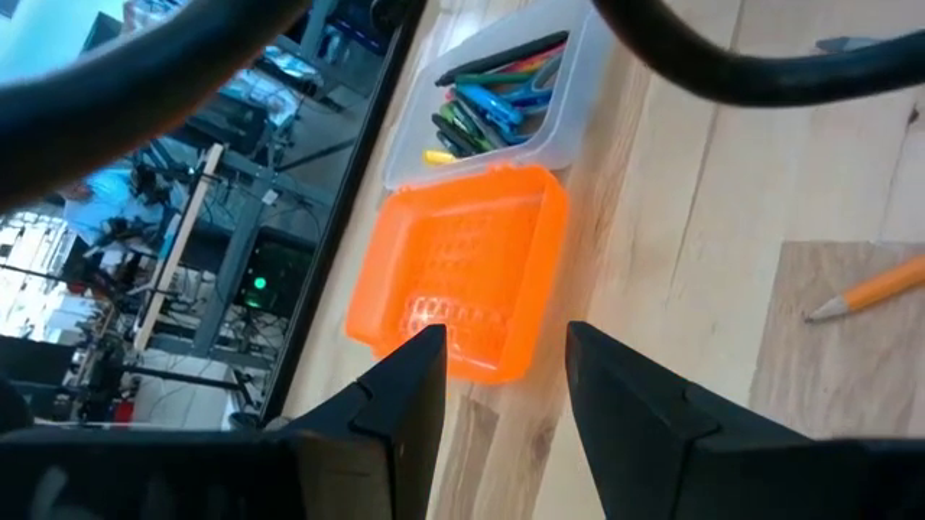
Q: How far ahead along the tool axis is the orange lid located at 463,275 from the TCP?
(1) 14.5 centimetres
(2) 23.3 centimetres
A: 2
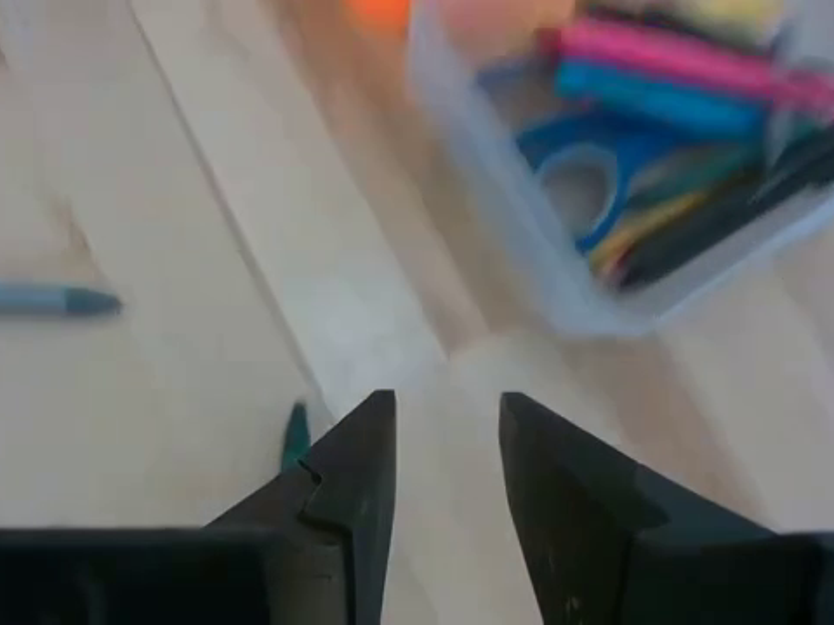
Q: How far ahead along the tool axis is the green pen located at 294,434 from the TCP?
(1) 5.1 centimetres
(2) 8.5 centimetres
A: 1
